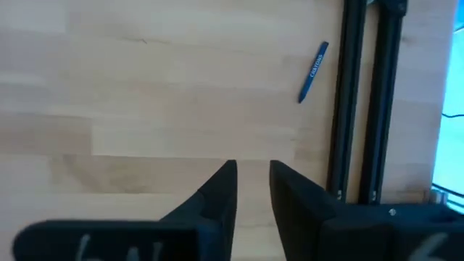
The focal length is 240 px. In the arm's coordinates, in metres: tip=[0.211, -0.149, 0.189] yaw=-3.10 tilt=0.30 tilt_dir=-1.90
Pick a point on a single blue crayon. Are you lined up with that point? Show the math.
Single blue crayon: at (312, 71)
Where the gripper would land: (221, 130)
Error right in the picture ≈ 0.127 m
Error up in the picture ≈ 0.082 m
Picture right, in the arm's axes = (cos(yaw), sin(yaw)) = (cos(-3.10), sin(-3.10)) = (-0.999, -0.042)
Picture up, in the arm's axes = (-sin(yaw), cos(yaw)) = (0.042, -0.999)
Move = error right · picture right + error up · picture up = 0.127 · (-0.999, -0.042) + 0.082 · (0.042, -0.999) = (-0.123, -0.087) m
New position = tip + move = (0.211, -0.149) + (-0.123, -0.087) = (0.088, -0.236) m
Length of the move = √((-0.123)² + (-0.087)²) = 0.151 m
Lined up (within 0.02 m)? 0.151 ≥ 0.02, so no
